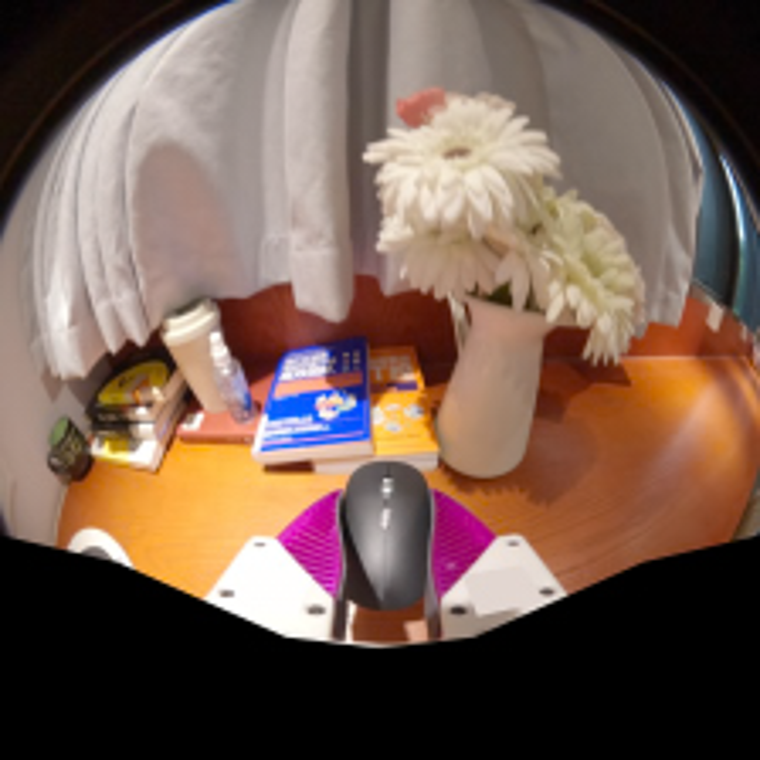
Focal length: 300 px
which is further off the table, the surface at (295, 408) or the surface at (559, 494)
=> surface at (295, 408)
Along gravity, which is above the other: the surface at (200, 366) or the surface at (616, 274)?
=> surface at (616, 274)
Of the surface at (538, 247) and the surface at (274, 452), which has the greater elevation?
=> surface at (538, 247)
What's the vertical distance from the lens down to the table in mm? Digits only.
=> 312
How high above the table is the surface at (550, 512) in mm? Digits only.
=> 0
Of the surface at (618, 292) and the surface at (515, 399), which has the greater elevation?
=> surface at (618, 292)
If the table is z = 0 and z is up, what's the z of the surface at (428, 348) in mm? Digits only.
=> 34
